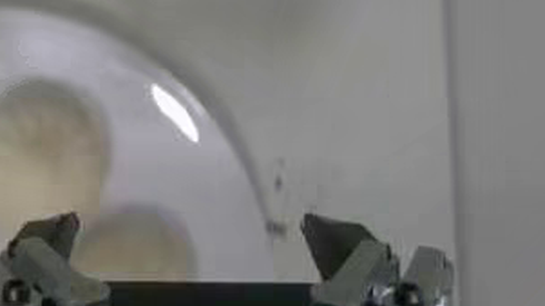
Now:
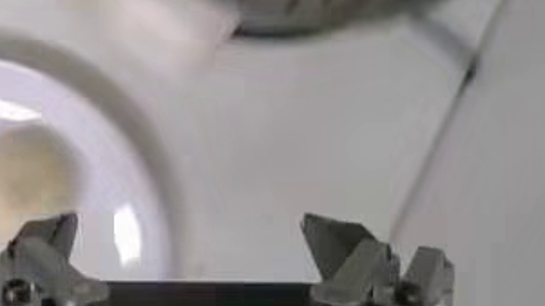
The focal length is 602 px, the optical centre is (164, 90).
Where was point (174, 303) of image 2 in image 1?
on the gripper
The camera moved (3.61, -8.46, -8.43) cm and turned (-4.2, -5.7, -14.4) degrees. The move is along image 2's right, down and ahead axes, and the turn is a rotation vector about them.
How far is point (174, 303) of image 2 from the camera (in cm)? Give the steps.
In image 1: it moves with the camera, so can't triangulate
Depth ~ 16.0 cm
